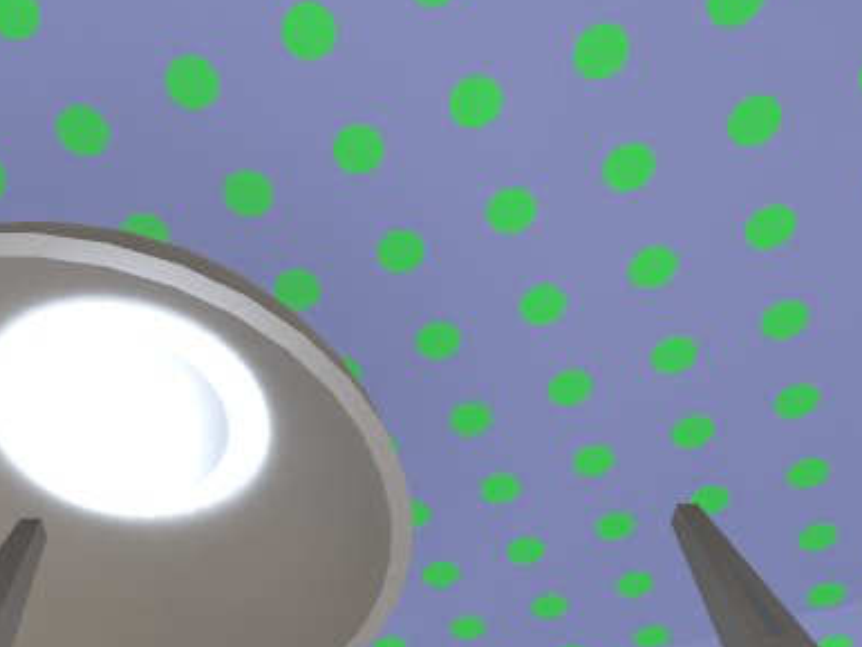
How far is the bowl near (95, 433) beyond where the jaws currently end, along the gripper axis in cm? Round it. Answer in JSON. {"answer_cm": 1}
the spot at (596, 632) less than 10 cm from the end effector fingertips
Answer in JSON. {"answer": true}
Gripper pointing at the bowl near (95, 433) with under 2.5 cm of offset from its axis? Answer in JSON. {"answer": false}
